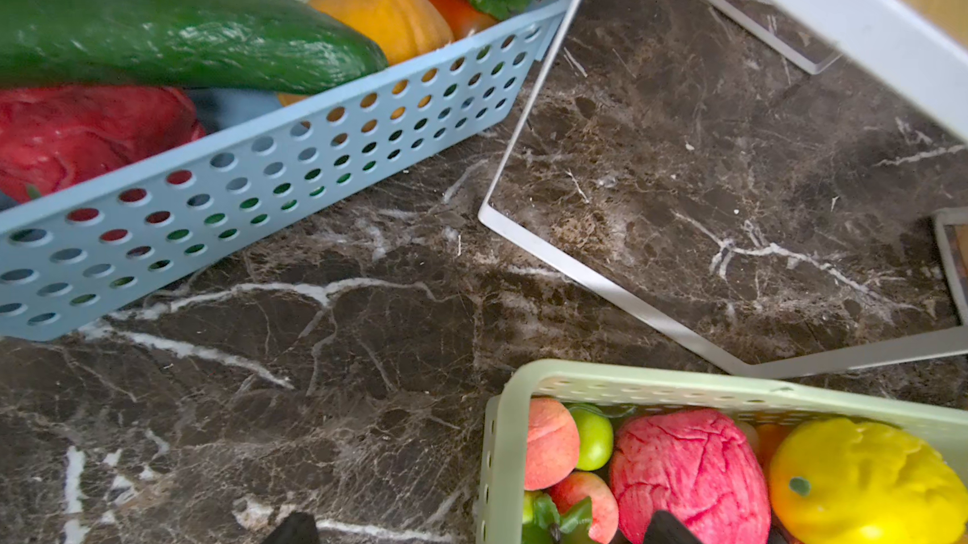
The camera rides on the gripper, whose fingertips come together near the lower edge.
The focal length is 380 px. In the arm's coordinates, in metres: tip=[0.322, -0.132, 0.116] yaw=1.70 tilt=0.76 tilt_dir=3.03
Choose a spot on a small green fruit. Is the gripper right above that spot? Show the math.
Small green fruit: at (594, 426)
Going straight down, the gripper lands at: (425, 485)
Offset right in the picture ≈ 0.078 m
Offset up in the picture ≈ 0.027 m
Picture right, in the arm's axes = (cos(yaw), sin(yaw)) = (cos(1.70), sin(1.70)) = (-0.129, 0.992)
Picture up, in the arm's axes = (-sin(yaw), cos(yaw)) = (-0.992, -0.129)
Move = offset right × picture right + offset up × picture up = 0.078 × (-0.129, 0.992) + 0.027 × (-0.992, -0.129) = (-0.037, 0.074) m
New position = tip + move = (0.322, -0.132) + (-0.037, 0.074) = (0.285, -0.058) m
Length of the move = √((-0.037)² + 0.074²) = 0.083 m
Lined up (within 0.02 m)? 0.083 ≥ 0.02, so no
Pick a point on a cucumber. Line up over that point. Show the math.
Cucumber: at (294, 42)
Going straight down, the gripper lands at: (425, 485)
Offset right in the picture ≈ -0.060 m
Offset up in the picture ≈ 0.146 m
Picture right, in the arm's axes = (cos(yaw), sin(yaw)) = (cos(1.70), sin(1.70)) = (-0.129, 0.992)
Picture up, in the arm's axes = (-sin(yaw), cos(yaw)) = (-0.992, -0.129)
Move = offset right × picture right + offset up × picture up = -0.060 × (-0.129, 0.992) + 0.146 × (-0.992, -0.129) = (-0.137, -0.078) m
New position = tip + move = (0.322, -0.132) + (-0.137, -0.078) = (0.185, -0.210) m
Length of the move = √((-0.137)² + (-0.078)²) = 0.158 m
Lined up already (within 0.02 m)? 0.158 ≥ 0.02, so no
